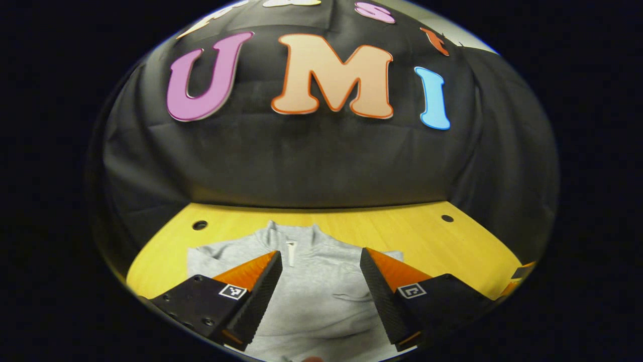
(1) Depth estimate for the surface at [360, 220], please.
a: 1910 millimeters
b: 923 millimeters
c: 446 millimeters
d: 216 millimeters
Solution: c
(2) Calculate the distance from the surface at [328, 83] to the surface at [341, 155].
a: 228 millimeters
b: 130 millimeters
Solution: a
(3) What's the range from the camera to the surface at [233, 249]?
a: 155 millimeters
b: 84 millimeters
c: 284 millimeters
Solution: c
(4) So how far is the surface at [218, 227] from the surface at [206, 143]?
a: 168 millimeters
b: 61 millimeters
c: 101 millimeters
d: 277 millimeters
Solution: d
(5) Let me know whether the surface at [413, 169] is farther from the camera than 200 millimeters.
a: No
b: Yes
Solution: b
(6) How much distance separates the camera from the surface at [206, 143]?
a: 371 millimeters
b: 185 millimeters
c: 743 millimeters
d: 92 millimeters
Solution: a
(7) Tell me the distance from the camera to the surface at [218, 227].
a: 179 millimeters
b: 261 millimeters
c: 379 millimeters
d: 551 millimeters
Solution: c
